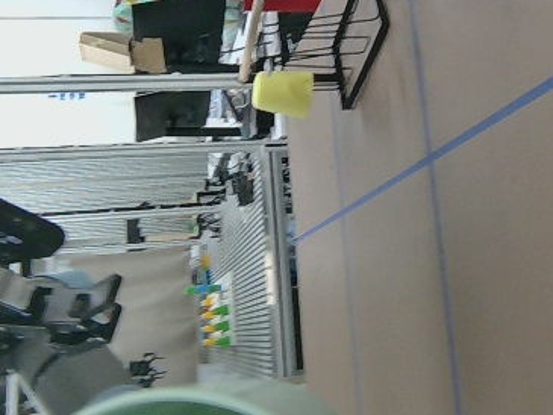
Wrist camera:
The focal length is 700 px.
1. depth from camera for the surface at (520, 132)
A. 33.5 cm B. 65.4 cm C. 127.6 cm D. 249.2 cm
B
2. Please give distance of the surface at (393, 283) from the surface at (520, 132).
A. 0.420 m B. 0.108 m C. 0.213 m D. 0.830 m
A
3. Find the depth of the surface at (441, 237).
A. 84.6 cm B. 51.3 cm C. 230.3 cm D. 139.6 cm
A
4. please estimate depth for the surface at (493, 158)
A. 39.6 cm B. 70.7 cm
B
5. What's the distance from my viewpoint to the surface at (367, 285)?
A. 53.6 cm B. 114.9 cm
B
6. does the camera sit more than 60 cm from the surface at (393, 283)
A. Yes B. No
A
